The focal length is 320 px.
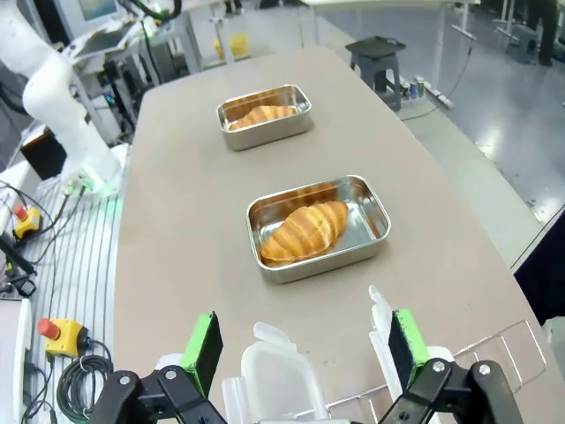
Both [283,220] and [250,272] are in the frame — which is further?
[283,220]

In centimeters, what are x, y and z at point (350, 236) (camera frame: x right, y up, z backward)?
(10.2, -2.4, -47.0)

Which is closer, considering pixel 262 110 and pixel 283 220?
pixel 283 220

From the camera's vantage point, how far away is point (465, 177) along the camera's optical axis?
165.8 cm

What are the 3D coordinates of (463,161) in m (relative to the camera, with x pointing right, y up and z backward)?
(1.113, 0.364, -1.744)

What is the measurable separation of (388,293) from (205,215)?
0.323 m

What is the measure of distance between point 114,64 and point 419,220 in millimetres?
2187

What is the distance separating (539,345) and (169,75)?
2.767 metres

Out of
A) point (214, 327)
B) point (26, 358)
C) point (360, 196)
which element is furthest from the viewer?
point (26, 358)

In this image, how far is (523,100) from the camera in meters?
2.145

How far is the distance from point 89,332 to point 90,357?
2.92 inches

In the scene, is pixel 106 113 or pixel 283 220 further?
pixel 106 113

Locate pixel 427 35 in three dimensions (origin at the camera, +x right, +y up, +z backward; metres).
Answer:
(1.677, 2.130, -3.017)

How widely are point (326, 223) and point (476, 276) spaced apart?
9.21 inches

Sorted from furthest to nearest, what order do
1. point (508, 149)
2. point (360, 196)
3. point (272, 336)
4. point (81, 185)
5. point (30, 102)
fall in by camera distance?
point (508, 149), point (81, 185), point (30, 102), point (360, 196), point (272, 336)

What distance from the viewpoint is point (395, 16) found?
3526 millimetres

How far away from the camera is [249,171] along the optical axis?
58.8 centimetres

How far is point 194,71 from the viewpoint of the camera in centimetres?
207.9

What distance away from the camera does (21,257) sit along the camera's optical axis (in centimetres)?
52.3

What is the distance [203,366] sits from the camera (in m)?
0.122

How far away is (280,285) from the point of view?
438mm

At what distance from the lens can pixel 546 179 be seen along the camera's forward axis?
5.189ft

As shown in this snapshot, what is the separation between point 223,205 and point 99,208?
0.477m
